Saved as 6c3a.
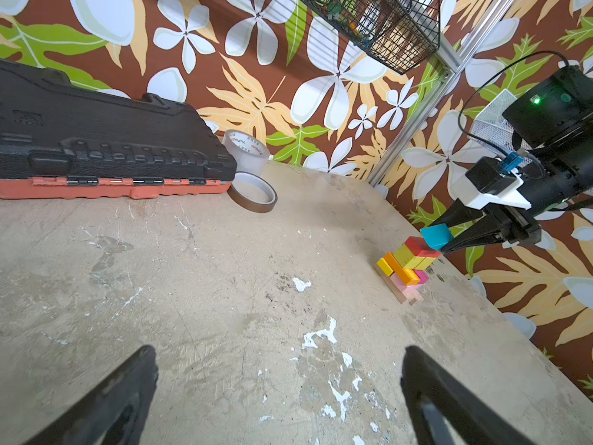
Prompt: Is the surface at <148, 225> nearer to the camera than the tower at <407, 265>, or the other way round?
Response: the surface at <148, 225>

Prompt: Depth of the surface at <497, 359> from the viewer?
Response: roughly 46.3 centimeters

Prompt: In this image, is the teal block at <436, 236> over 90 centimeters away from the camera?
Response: no

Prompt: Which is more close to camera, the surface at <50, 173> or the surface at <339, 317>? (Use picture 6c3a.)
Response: the surface at <50, 173>

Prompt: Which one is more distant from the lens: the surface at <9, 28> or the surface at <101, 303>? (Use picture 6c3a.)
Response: the surface at <9, 28>

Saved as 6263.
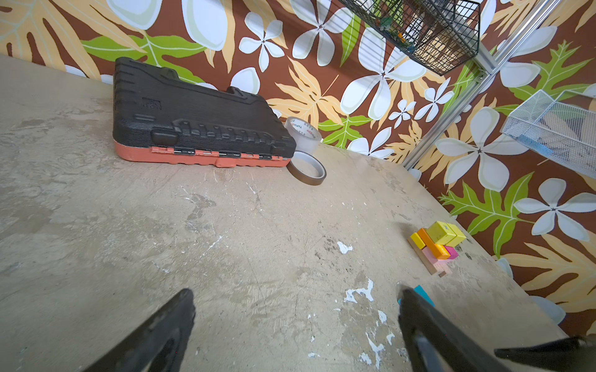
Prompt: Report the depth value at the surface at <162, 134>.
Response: roughly 25.6 centimeters

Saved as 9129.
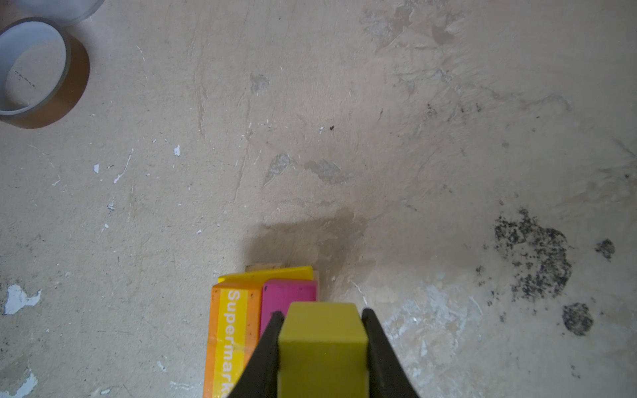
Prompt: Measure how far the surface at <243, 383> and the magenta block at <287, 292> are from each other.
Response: roughly 5.7 centimeters

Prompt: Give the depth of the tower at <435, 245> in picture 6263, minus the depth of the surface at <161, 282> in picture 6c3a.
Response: 14.9 centimeters

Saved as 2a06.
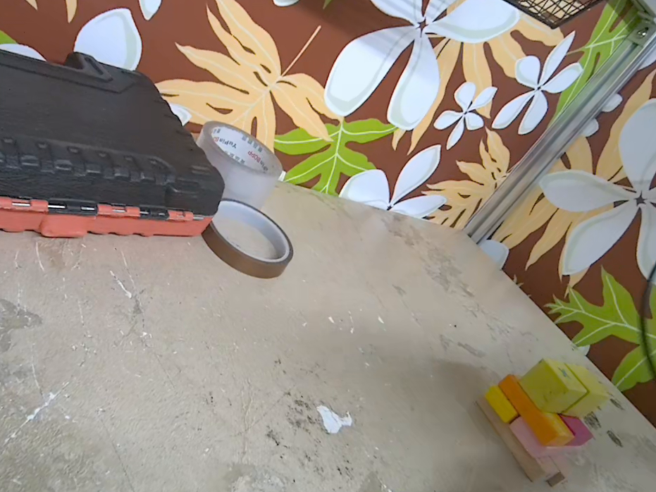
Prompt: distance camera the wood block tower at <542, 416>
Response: roughly 42.6 centimeters

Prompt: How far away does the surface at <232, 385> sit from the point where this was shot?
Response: roughly 30.3 centimeters

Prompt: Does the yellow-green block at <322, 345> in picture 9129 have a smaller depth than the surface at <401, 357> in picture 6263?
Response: yes

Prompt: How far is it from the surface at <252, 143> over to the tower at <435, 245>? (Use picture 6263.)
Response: roughly 37.2 centimeters

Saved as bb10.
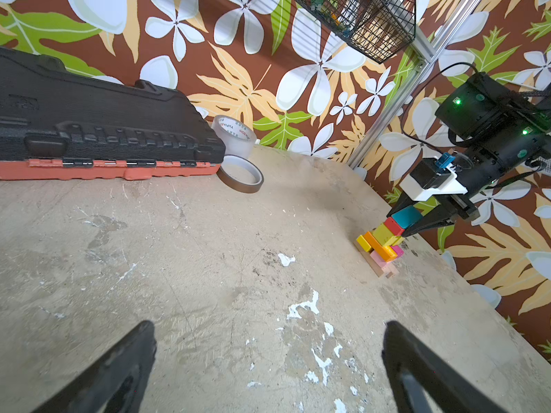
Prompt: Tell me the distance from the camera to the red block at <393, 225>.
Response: roughly 40.5 centimeters

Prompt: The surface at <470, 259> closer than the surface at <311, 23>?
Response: no

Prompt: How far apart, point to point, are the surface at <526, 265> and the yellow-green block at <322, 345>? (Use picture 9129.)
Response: roughly 16.1 centimeters

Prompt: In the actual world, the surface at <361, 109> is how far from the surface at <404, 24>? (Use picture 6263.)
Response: roughly 20.8 centimeters

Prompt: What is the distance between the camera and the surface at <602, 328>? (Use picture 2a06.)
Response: roughly 82.8 centimeters

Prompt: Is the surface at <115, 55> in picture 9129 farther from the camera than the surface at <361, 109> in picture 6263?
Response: no

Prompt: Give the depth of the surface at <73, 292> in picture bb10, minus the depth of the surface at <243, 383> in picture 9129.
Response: 12.5 centimeters

